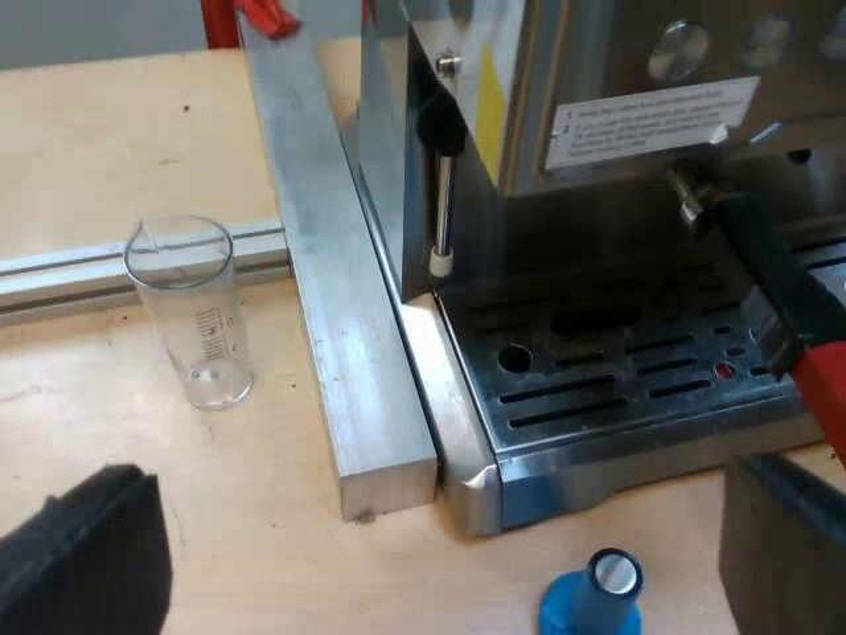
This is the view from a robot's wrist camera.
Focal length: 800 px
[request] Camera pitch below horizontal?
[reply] 51 degrees
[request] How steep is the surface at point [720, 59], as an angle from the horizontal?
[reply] 87 degrees
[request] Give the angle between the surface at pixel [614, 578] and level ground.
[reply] 2 degrees
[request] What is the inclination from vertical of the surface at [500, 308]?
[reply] 88 degrees
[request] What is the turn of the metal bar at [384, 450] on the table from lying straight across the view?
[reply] 75 degrees
